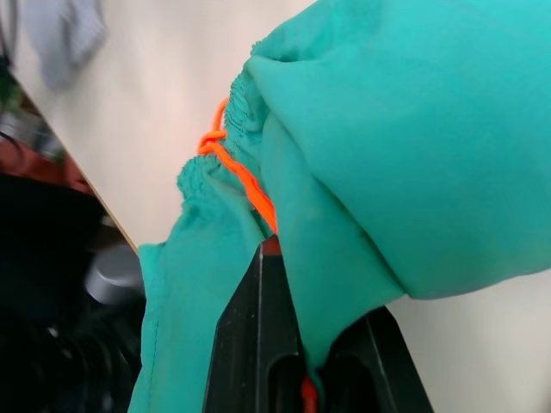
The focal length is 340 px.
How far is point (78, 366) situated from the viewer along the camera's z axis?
0.288 meters

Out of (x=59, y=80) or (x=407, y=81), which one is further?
(x=59, y=80)

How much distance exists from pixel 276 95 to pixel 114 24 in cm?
38.5

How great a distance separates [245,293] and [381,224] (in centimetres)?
3.0

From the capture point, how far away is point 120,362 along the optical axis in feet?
1.008

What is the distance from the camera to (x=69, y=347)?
298 mm

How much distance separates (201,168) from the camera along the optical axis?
0.503 feet

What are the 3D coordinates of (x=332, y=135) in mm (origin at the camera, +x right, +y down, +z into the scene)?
(11, -13, 62)

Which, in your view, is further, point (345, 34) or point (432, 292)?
point (345, 34)

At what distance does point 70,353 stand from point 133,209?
0.454 ft

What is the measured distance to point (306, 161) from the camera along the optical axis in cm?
6.3

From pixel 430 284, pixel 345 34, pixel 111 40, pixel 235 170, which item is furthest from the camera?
pixel 111 40

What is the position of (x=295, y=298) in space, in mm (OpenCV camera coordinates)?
(4, 17, 61)

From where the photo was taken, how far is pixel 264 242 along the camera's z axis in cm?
7.7

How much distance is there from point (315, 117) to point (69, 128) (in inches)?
16.63

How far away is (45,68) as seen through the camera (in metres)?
0.430

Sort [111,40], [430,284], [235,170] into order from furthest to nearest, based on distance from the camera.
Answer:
1. [111,40]
2. [235,170]
3. [430,284]

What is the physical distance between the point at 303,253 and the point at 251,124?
0.071 metres

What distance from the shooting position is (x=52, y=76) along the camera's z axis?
0.418m

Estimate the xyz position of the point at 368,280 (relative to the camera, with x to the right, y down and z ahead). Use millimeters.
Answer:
(16, 13, 59)

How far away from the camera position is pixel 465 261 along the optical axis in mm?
59

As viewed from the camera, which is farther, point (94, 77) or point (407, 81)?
point (94, 77)
